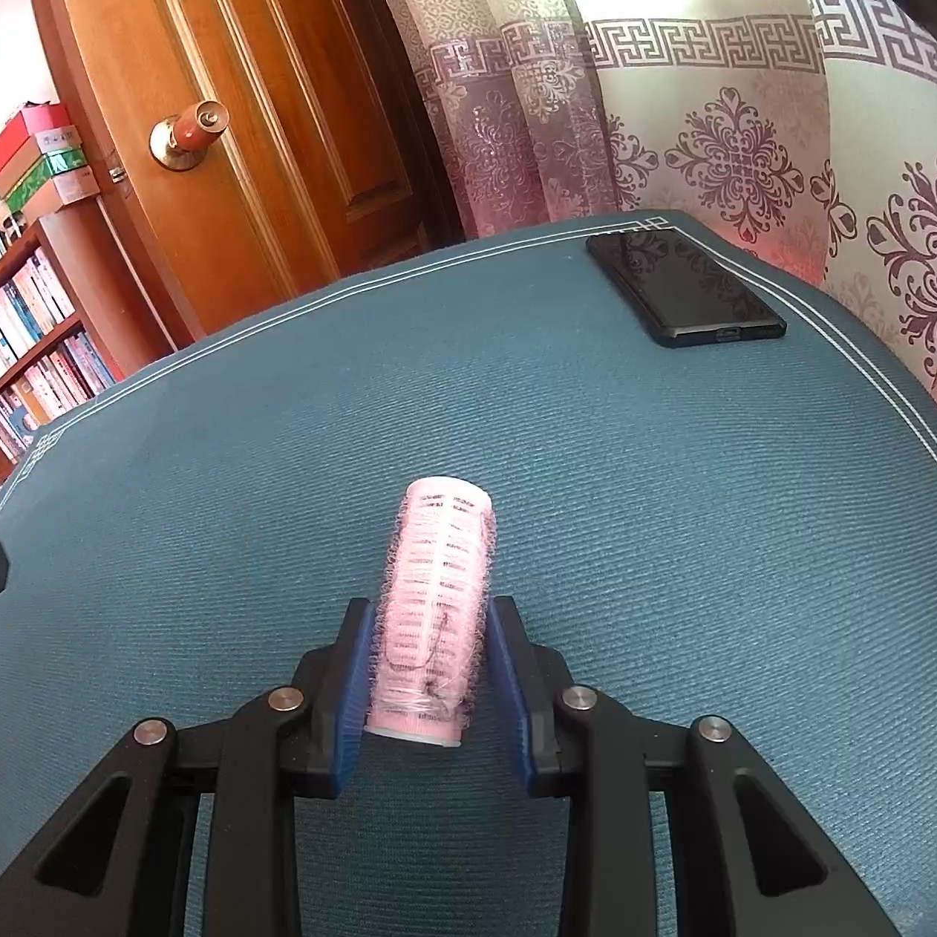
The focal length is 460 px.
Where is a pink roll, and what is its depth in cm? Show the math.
Location: (436, 575)
Edges: (380, 601), (483, 617)
Apparent size = √((483 − 380)² + (617 − 601)²) = 104 px
Physical size ≈ 2.7 cm
Distance from the camera = focal length × physical size / apparent size = 460 × 2.7 / 104 = 11.9 cm
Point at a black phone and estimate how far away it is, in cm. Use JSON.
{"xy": [687, 299], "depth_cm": 19.6}
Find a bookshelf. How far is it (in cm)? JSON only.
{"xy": [110, 313], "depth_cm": 82.6}
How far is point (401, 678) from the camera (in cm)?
10.2
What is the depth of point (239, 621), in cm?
15.3
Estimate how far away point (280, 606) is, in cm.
15.3
